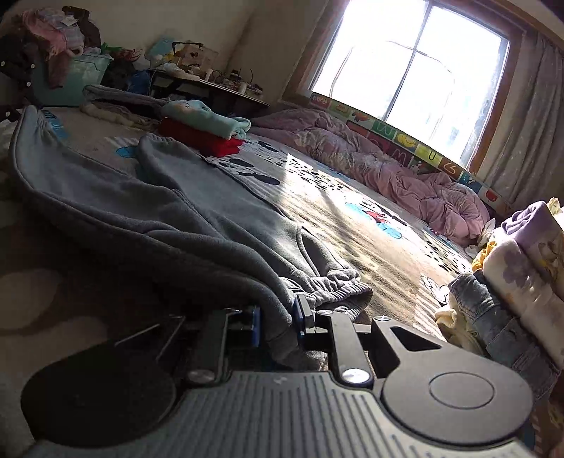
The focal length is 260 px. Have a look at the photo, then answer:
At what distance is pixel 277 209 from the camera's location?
1.374 feet

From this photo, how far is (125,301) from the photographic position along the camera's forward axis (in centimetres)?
16.2

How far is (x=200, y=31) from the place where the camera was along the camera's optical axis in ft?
5.298

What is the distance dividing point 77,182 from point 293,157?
39.43 inches

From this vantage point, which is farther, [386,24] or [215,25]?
[215,25]

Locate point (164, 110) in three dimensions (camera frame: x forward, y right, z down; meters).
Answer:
(0.569, -0.292, -0.326)

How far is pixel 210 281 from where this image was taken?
130 mm

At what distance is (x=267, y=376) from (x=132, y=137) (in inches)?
23.27

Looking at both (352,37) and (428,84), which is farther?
(352,37)

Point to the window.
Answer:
[405,67]

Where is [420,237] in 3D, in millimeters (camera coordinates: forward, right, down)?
(815, 490, -1)

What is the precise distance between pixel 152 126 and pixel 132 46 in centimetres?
143.3

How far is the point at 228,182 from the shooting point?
0.432m

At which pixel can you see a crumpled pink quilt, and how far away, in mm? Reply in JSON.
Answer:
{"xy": [387, 169], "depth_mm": 1369}

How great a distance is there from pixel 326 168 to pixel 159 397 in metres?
1.279

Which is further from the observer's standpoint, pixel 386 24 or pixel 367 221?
pixel 386 24

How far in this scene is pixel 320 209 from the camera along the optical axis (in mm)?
533

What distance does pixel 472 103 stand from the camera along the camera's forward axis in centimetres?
127.3

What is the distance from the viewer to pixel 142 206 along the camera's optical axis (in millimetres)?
243
